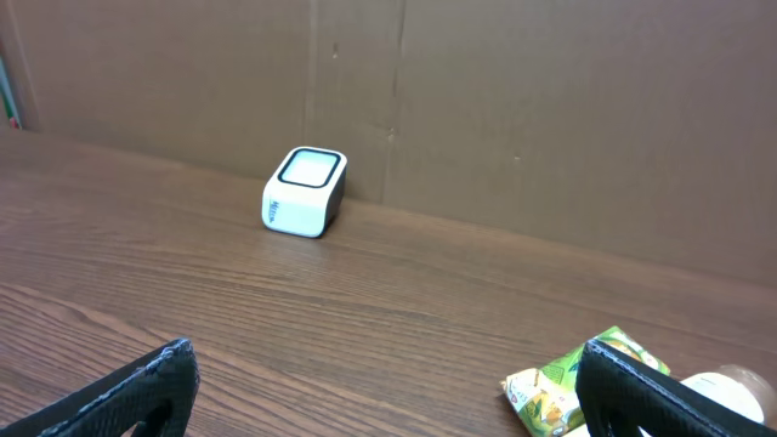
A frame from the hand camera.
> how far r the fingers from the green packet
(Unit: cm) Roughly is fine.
24 cm
